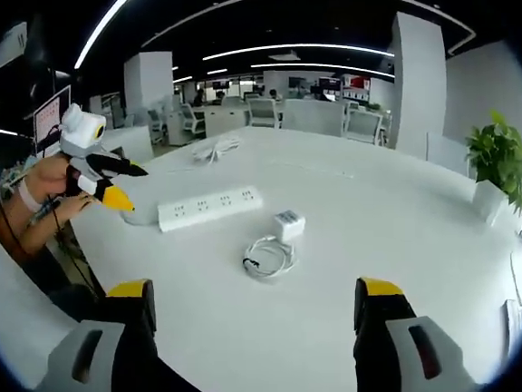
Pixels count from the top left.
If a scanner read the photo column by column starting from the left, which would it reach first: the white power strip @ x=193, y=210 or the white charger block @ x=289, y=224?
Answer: the white power strip
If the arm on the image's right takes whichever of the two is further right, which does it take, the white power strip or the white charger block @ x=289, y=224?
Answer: the white charger block
